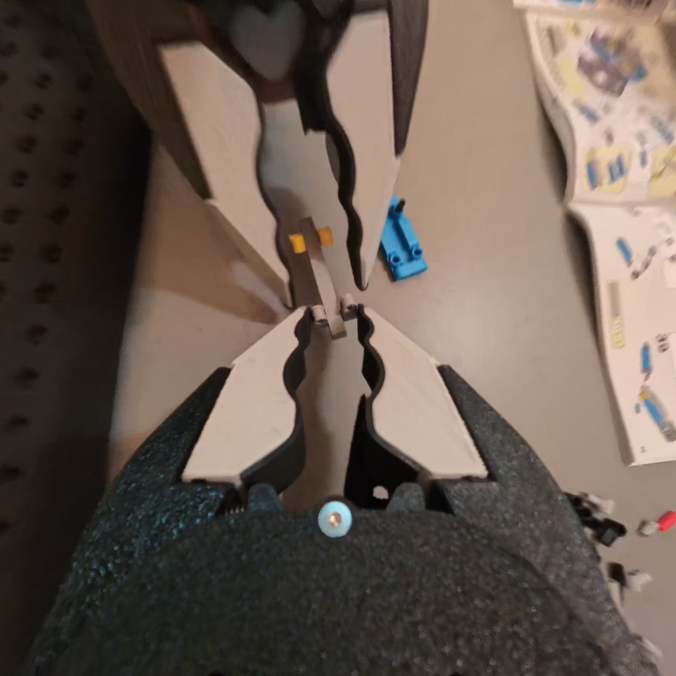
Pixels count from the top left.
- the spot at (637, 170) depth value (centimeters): 21.1
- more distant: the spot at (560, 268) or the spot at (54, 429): spot at (560, 268)
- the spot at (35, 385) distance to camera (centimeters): 13.6
